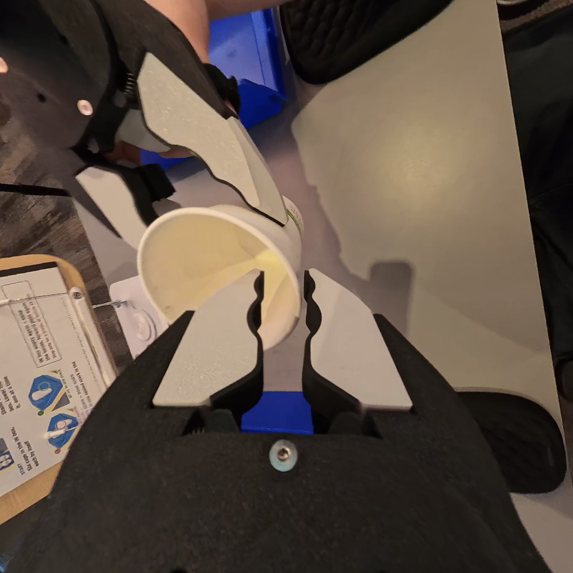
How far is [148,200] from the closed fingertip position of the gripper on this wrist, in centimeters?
9.8

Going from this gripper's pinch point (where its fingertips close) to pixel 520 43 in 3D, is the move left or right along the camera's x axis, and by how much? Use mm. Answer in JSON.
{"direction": "right", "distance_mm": 319}

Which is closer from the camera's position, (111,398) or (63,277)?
(111,398)

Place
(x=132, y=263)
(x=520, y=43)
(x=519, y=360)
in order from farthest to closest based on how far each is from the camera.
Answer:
(x=132, y=263) → (x=520, y=43) → (x=519, y=360)

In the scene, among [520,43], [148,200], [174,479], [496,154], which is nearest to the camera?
[174,479]

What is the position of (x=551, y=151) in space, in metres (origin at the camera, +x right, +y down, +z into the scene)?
(0.346, -0.177, 0.314)

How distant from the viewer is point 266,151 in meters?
0.339

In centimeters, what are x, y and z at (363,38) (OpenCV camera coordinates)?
(8.0, -25.7, 24.9)

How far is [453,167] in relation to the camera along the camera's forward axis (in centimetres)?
26.0

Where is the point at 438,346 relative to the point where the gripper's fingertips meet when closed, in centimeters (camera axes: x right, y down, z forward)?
(19.5, 8.4, 16.2)

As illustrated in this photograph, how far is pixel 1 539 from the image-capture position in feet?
10.293

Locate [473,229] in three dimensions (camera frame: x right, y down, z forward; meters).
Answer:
(0.206, -0.063, 0.265)

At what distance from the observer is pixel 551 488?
0.274 m

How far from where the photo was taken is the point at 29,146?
1803mm

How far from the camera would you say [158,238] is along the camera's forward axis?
12.3cm

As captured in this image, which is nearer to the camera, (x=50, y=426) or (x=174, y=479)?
(x=174, y=479)

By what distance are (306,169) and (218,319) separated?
0.293 m

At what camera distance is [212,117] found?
0.362ft

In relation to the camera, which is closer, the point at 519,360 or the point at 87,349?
the point at 519,360

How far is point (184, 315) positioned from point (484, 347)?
0.342 m

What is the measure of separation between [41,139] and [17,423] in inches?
16.37

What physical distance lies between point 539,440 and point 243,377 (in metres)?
0.384

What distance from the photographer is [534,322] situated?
10.30 inches

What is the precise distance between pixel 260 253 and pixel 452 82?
274mm

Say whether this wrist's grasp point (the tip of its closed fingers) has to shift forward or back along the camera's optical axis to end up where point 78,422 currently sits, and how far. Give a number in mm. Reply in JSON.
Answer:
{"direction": "forward", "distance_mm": 228}

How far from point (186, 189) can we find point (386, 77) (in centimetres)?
32.3

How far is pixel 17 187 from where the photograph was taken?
83.8 centimetres
